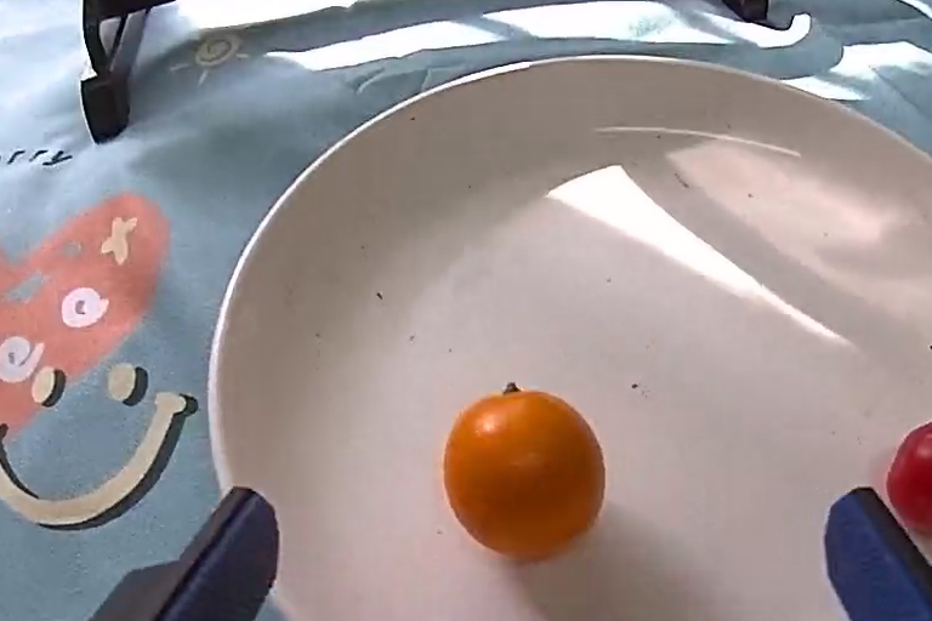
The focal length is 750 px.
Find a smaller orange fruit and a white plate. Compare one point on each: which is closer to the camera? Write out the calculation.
Smaller orange fruit: at (524, 457), depth ~ 15.7 cm
White plate: at (746, 281), depth ~ 24.5 cm
Compare the depths: 15.7 < 24.5
Answer: smaller orange fruit
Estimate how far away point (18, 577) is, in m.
0.161
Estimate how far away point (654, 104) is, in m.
0.284
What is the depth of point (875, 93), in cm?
33.3
